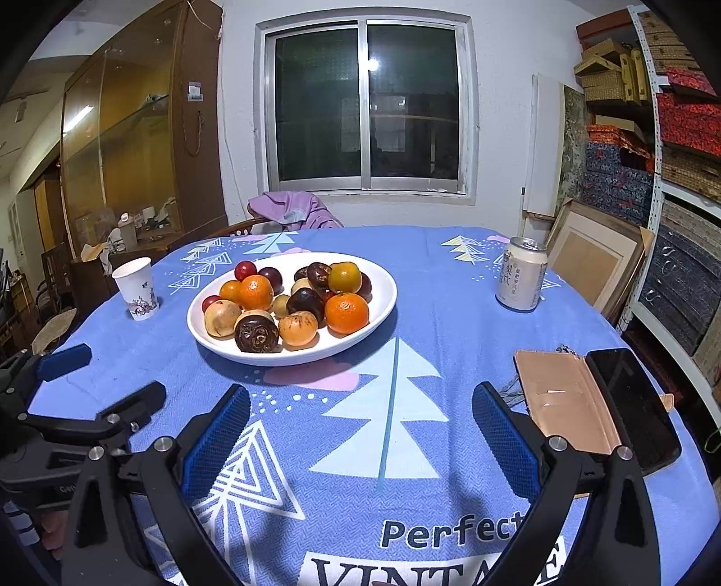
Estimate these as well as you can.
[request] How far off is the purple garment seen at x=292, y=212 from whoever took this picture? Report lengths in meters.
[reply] 1.119 m
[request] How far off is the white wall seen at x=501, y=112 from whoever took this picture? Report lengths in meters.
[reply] 1.036 m
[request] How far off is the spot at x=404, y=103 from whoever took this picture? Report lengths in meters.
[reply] 1.186 m
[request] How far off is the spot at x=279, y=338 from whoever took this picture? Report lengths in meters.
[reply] 0.283 m
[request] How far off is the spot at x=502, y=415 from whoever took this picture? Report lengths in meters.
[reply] 0.082 m
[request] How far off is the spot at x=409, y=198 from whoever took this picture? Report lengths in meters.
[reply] 1.350 m
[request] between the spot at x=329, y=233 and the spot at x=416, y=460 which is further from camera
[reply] The spot at x=329, y=233
